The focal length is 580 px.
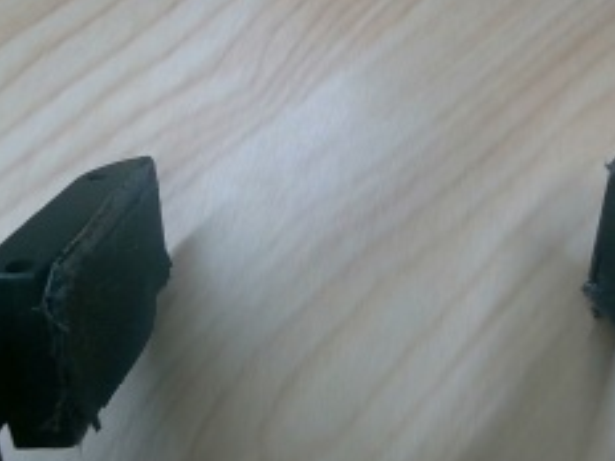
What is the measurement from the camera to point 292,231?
109 millimetres

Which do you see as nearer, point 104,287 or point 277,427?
point 104,287

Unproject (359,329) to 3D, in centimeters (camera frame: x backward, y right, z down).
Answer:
(-10.1, 0.9, 1.7)

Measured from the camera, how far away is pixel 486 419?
0.095 meters

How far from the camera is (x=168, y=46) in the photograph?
12.6 cm

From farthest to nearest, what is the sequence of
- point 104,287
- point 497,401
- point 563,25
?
point 563,25, point 497,401, point 104,287

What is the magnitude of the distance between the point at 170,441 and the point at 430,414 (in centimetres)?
4.3

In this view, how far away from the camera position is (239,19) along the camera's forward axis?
128mm

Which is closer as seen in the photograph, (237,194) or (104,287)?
(104,287)

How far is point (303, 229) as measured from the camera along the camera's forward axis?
0.357 feet

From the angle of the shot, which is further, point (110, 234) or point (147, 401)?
point (147, 401)

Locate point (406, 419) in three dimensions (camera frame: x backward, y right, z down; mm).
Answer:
(-96, 17, 31)

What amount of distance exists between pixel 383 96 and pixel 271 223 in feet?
0.118

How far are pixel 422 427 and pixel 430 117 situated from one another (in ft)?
0.197

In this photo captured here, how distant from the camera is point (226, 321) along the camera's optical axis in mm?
103

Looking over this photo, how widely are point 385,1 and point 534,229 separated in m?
0.061

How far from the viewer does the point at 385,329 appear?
101 mm

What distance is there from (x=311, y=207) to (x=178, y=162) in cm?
2.8

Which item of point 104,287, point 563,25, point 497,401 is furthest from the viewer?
point 563,25

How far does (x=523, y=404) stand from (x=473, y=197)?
0.038m

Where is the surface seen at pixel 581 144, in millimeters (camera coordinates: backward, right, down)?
(-113, 56, -17)

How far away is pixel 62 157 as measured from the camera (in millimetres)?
117

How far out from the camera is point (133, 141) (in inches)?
4.61
